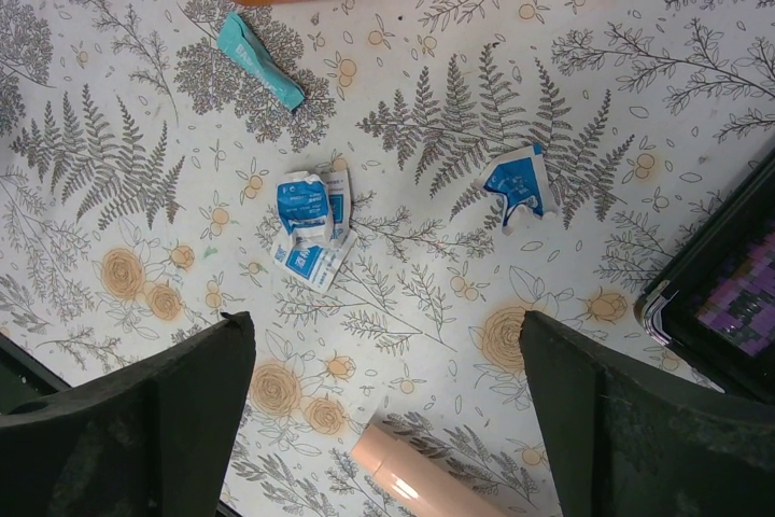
Along the gripper's forward direction, how far do the fingertips have left to the slim teal sachet? Answer in centimeters.
=> 20.2 cm.
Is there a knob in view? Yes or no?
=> No.
